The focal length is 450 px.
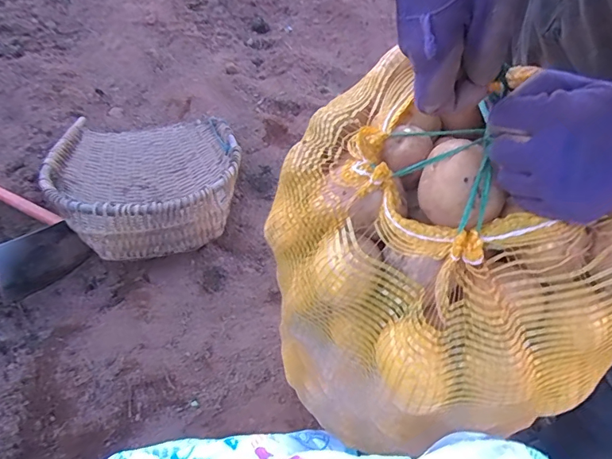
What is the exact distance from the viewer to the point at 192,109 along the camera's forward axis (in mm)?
1561

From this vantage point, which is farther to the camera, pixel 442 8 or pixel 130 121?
pixel 130 121

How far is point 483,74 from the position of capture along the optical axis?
26.5cm

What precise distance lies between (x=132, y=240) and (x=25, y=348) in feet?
1.14

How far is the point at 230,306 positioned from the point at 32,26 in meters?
1.81

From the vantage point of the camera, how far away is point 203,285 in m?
1.10

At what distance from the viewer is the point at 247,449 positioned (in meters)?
0.62

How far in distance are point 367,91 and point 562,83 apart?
15.6cm

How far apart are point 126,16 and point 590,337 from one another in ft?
7.37

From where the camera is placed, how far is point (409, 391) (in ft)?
0.96

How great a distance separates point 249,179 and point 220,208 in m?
0.29

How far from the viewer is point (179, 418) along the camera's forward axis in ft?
2.93

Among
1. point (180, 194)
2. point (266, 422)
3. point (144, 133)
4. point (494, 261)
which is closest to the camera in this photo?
point (494, 261)

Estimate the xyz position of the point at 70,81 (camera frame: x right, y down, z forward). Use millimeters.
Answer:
(-876, -551, 1691)

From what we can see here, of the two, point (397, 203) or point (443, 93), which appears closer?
point (443, 93)

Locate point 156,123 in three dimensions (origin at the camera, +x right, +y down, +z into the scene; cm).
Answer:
(-51.5, -36.5, 156.4)

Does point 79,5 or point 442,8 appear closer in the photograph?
point 442,8

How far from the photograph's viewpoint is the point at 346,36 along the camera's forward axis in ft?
6.24

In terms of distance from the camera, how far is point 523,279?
295mm

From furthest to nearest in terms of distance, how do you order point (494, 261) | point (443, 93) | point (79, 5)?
point (79, 5), point (494, 261), point (443, 93)

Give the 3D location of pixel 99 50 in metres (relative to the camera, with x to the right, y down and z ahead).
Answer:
(-0.856, -0.744, 1.889)

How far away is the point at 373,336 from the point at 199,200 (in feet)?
2.48

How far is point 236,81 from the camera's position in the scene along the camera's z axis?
1.65m
